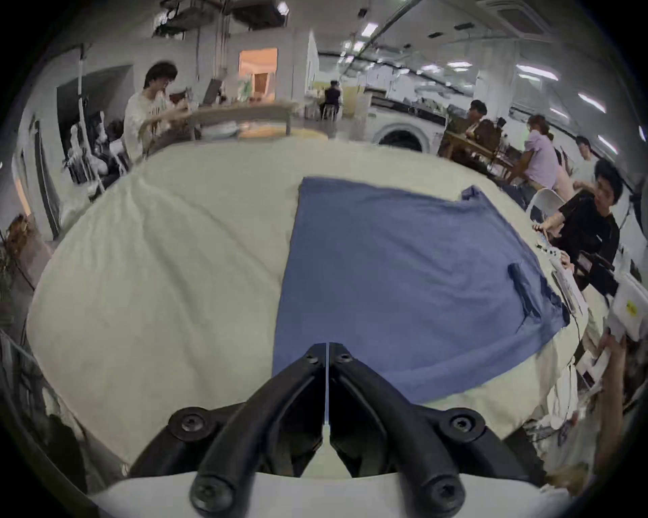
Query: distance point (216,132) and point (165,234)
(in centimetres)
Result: 355 centimetres
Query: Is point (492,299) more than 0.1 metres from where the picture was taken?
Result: yes
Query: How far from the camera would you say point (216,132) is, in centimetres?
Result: 254 centimetres
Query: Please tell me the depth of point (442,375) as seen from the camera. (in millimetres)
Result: 158 millimetres
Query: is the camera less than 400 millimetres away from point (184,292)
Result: yes
